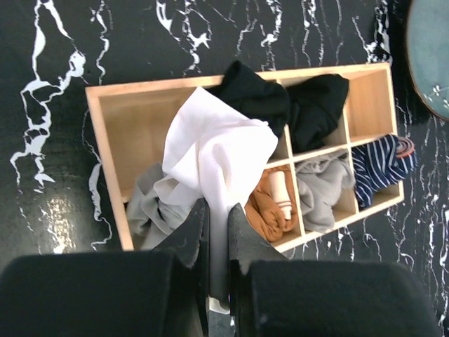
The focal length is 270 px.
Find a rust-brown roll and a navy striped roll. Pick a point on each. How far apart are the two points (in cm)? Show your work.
Rust-brown roll: at (267, 211), depth ≈ 23.8 cm
Navy striped roll: at (382, 162), depth ≈ 28.4 cm
Offset in the image plane ≈ 13.5 cm
Depth offset = 28.4 − 23.8 = 4.6 cm
Total distance = √(offset in the image plane² + depth offset²) = √(13.5² + 4.6²) = 14.3 cm
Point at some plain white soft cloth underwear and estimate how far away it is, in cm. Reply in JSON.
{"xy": [215, 147], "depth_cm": 13.6}
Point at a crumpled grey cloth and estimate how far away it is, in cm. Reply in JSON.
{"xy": [149, 206], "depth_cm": 20.8}
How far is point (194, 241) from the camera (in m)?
0.09
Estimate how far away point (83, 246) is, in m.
0.23
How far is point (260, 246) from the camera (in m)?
0.08
